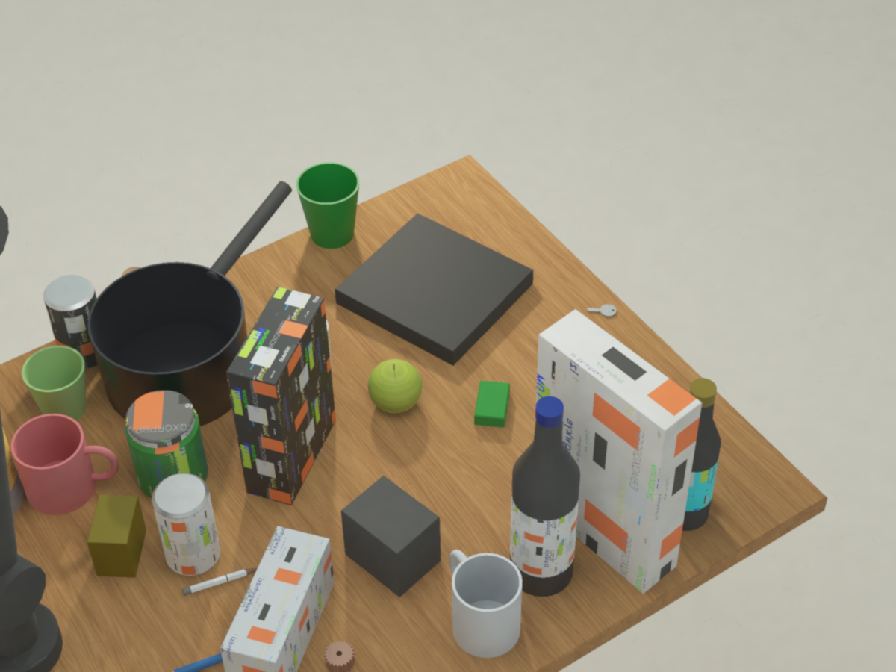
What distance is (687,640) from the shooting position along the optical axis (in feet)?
9.562

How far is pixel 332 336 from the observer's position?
2.211m

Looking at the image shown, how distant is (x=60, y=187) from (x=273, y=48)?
693mm

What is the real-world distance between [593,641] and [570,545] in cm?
11.9

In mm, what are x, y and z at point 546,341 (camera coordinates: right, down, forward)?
(109, 6, 1792)

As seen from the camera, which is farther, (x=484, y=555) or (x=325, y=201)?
(x=325, y=201)

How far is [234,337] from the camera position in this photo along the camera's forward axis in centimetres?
205.4

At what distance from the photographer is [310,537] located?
1871 mm

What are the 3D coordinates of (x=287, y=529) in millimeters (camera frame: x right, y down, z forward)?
(-186, 225, 1879)

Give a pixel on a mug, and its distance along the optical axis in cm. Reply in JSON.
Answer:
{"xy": [485, 591], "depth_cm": 189.8}

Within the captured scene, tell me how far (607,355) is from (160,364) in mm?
690

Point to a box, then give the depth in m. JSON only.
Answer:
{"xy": [391, 535], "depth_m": 1.873}

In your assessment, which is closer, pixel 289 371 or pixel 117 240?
pixel 289 371

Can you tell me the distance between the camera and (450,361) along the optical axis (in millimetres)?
2168

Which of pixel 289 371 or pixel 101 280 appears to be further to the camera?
pixel 101 280

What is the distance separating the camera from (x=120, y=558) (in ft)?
6.282

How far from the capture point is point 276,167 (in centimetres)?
381.1

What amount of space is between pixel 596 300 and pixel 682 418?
1.829 ft

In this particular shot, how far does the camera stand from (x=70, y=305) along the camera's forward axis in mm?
2086
